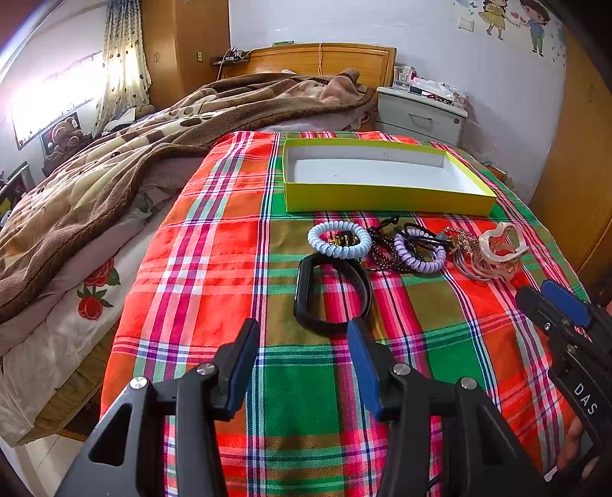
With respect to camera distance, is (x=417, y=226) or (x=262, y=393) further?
(x=417, y=226)

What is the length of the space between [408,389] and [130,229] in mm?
486

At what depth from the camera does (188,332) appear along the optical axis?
14.5cm

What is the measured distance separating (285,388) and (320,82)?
4.166ft

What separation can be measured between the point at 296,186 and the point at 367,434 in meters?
0.207

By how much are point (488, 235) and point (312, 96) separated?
3.529 feet

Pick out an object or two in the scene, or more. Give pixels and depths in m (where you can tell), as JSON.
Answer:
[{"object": "black band", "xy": [332, 292]}, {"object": "pale blue coil tie", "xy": [340, 239]}, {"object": "yellow box", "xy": [382, 197], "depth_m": 0.227}, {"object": "plaid cloth", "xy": [214, 275], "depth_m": 0.181}, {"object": "lilac coil tie", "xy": [420, 252]}]

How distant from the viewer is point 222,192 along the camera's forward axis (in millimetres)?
271

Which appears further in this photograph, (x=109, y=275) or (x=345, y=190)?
(x=109, y=275)

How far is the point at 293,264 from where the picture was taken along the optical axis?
0.191 m

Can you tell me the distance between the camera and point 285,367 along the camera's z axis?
13.1 cm

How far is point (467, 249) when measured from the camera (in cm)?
18.9

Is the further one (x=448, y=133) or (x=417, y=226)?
(x=448, y=133)

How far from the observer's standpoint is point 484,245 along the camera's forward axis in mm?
167

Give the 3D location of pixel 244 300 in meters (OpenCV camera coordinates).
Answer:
(-0.042, 0.027, 0.166)

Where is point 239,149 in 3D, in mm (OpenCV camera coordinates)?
(-108, -193, 358)

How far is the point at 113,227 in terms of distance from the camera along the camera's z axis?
33.0 centimetres

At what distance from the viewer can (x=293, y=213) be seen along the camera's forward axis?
236mm
